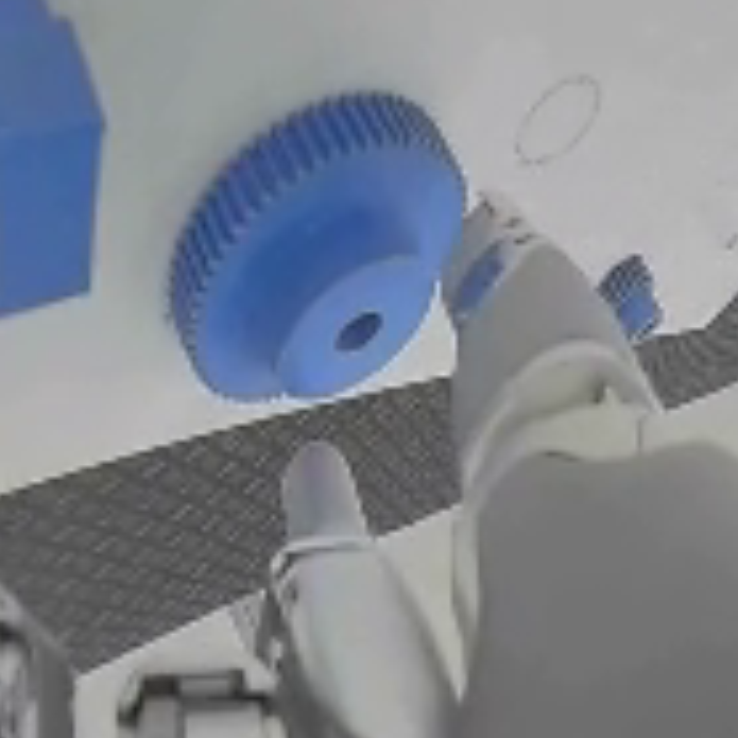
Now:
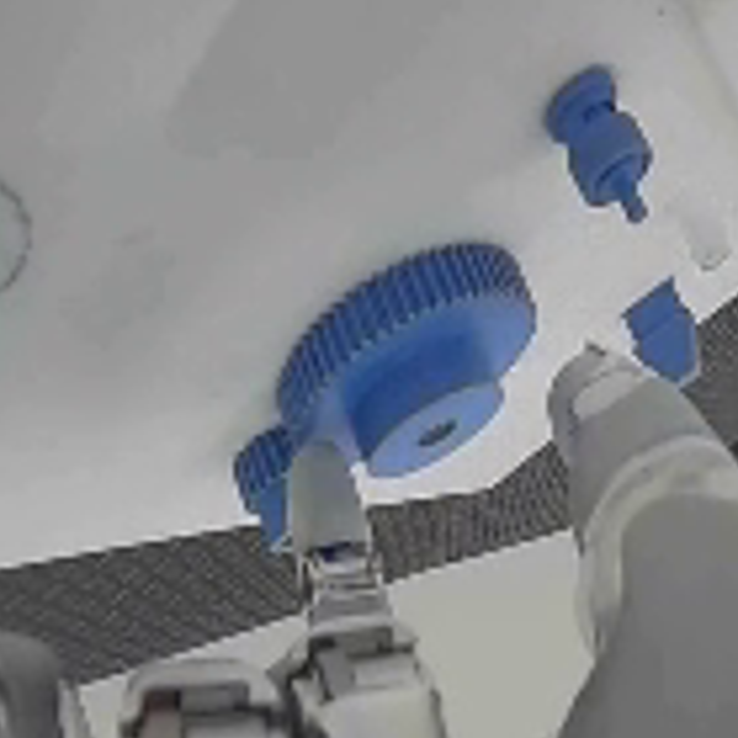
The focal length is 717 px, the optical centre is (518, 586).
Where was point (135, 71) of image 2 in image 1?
[660, 26]
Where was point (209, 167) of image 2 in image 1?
[665, 77]
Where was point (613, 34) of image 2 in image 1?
out of view
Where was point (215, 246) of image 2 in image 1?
[648, 124]
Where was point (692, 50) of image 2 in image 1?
out of view
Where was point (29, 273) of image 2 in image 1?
[574, 136]
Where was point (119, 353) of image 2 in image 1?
[583, 194]
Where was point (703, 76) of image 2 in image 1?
out of view
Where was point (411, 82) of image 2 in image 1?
out of view
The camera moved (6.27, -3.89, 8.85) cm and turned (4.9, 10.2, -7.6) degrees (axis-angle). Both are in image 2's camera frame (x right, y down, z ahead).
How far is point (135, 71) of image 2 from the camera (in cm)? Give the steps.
Match in image 1: (660, 26)
Lens distortion: too large to triangulate
Estimated depth ≈ 6.8 cm
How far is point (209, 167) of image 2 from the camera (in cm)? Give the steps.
Match in image 1: (665, 77)
Lens distortion: too large to triangulate
Estimated depth ≈ 8.8 cm
